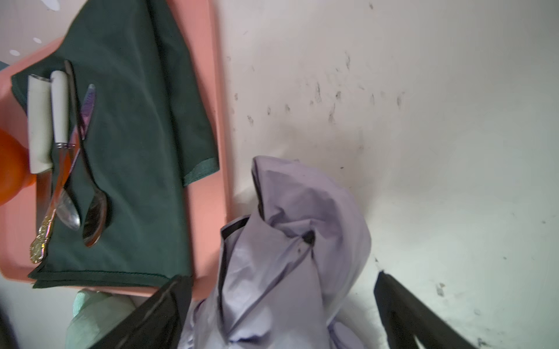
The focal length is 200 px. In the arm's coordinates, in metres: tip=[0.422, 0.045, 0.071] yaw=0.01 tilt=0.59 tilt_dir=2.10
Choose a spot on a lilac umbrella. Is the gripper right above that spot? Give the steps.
Lilac umbrella: at (287, 226)
Going straight down, the gripper lands at: (281, 284)
Error right in the picture ≈ 0.003 m
Error up in the picture ≈ 0.026 m
Picture right, in the arm's axes = (cos(yaw), sin(yaw)) = (cos(0.01), sin(0.01)) = (1.000, 0.010)
Picture up, in the arm's axes = (-sin(yaw), cos(yaw)) = (-0.010, 1.000)
Move = error right × picture right + error up × picture up = 0.003 × (1.000, 0.010) + 0.026 × (-0.010, 1.000) = (0.003, 0.026) m
Goal = tip + move = (0.422, 0.045) + (0.003, 0.026) = (0.425, 0.071) m
Length of the move = √(0.003² + 0.026²) = 0.026 m
Lined up (within 0.02 m)? 0.026 ≥ 0.02, so no
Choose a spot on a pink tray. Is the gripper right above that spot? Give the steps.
Pink tray: at (194, 18)
Going straight down, the gripper lands at: (281, 284)
Error right in the picture ≈ -0.099 m
Error up in the picture ≈ 0.185 m
Picture right, in the arm's axes = (cos(yaw), sin(yaw)) = (cos(0.01), sin(0.01)) = (1.000, 0.010)
Picture up, in the arm's axes = (-sin(yaw), cos(yaw)) = (-0.010, 1.000)
Move = error right × picture right + error up × picture up = -0.099 × (1.000, 0.010) + 0.185 × (-0.010, 1.000) = (-0.101, 0.184) m
Goal = tip + move = (0.422, 0.045) + (-0.101, 0.184) = (0.321, 0.229) m
Length of the move = √((-0.101)² + 0.184²) = 0.210 m
Lined up (within 0.02 m)? 0.210 ≥ 0.02, so no
